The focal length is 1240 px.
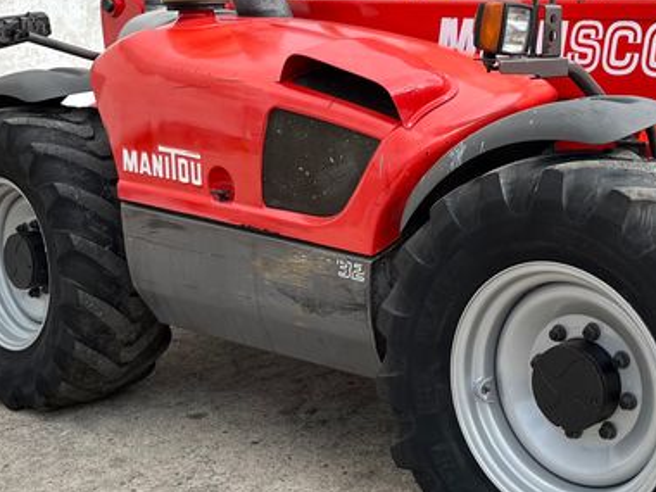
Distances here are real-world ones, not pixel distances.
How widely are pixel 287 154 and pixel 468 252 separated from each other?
793 millimetres

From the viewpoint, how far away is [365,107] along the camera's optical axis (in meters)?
3.37

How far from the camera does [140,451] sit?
4130 millimetres

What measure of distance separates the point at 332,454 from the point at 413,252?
1.16m

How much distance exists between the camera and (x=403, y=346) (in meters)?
3.06

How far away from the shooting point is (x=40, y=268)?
4.52m

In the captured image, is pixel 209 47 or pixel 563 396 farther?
pixel 209 47

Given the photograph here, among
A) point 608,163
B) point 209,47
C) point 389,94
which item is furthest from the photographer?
point 209,47

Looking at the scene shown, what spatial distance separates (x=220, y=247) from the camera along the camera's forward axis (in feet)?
12.2

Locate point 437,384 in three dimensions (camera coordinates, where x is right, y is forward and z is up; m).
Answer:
(0.27, 3.01, -0.33)

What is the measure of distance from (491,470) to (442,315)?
39cm

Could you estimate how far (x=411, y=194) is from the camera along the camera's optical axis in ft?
10.6

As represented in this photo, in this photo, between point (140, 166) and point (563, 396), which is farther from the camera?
point (140, 166)

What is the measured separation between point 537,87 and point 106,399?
213cm

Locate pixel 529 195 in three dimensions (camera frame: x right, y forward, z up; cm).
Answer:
(46, 280, 11)

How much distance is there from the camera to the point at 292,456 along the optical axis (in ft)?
13.1

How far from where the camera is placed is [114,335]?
4.22 metres

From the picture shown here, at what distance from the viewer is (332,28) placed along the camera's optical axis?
150 inches

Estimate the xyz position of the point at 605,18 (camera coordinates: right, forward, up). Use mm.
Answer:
(818, 3577, 675)

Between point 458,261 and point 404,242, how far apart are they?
0.30m

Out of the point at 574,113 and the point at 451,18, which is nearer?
the point at 574,113

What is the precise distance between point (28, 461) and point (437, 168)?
5.80 feet

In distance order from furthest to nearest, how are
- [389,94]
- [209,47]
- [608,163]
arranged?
[209,47], [389,94], [608,163]
